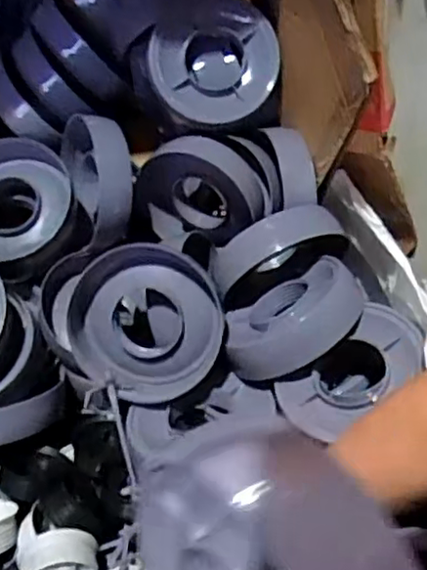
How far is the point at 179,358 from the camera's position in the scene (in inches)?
26.17

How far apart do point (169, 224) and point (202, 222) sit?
0.155 feet

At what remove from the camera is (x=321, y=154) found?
0.732 m

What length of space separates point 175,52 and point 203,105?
0.065 meters

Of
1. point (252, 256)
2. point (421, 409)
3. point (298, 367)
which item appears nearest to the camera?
point (421, 409)

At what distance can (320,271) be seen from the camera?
2.235ft

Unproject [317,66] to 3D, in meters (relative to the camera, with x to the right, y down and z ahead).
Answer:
(0.106, -0.222, 0.667)

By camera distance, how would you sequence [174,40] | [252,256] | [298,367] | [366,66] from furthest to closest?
1. [174,40]
2. [252,256]
3. [298,367]
4. [366,66]

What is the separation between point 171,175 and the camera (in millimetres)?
763

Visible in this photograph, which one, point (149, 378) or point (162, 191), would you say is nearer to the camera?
point (149, 378)

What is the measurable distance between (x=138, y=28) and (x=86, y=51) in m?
0.073

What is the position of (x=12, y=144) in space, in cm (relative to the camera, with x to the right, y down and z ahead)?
(-23.1, -16.1, 74.5)

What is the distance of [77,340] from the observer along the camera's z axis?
2.191 feet

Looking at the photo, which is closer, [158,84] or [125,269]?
[125,269]

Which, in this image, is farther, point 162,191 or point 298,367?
point 162,191

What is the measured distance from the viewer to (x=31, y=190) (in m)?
0.774

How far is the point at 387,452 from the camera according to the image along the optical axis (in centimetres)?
37.2

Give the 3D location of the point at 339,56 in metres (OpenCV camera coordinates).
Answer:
(0.117, -0.211, 0.605)

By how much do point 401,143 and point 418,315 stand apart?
1.026 ft

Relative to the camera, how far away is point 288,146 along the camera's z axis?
749 mm

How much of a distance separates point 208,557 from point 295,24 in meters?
0.563

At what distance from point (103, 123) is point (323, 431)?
15.95 inches

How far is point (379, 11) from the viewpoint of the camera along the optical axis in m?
0.649
